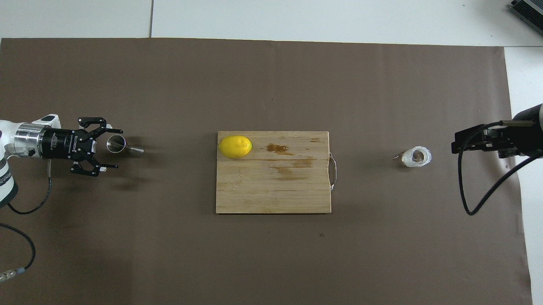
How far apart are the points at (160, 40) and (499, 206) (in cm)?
115.6
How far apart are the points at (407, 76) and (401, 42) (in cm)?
11.7
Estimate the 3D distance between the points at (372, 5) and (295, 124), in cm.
48.5
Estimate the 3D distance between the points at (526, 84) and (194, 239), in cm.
114.1
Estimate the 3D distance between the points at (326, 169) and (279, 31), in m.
0.47
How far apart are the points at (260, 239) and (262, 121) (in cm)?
35.3
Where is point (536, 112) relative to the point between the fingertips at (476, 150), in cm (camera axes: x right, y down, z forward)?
-2.5, -5.0, -15.1
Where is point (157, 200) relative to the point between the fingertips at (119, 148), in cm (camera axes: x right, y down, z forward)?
6.7, 15.0, 8.7
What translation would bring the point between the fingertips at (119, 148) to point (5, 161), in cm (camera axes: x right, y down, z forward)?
-21.4, 3.1, -9.6
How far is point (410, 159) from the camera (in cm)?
84.7
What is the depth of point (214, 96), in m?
0.90
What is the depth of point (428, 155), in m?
0.84
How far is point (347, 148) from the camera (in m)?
0.89
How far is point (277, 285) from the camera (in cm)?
82.6
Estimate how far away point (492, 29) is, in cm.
95.0
